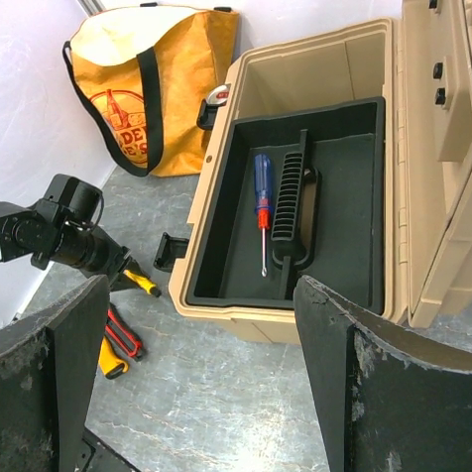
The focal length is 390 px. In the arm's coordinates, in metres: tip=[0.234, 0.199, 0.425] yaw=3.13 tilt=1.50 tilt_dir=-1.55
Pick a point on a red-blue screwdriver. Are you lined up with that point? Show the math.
Red-blue screwdriver: at (263, 180)
Spot straight below the gripper: (347, 434)
Error right in the picture ≈ -0.027 m
Error up in the picture ≈ 0.292 m
Picture right, in the arm's axes = (cos(yaw), sin(yaw)) = (cos(3.13), sin(3.13)) = (-1.000, 0.012)
Picture up, in the arm's axes = (-sin(yaw), cos(yaw)) = (-0.012, -1.000)
Move = error right * picture right + error up * picture up = -0.027 * (-1.000, 0.012) + 0.292 * (-0.012, -1.000) = (0.023, -0.292) m
New position = tip + move = (0.234, 0.199) + (0.023, -0.292) = (0.257, -0.093) m
Distance to move = sqrt(0.023^2 + (-0.292)^2) = 0.293 m
Lined up (within 0.02 m)? 0.293 >= 0.02, so no
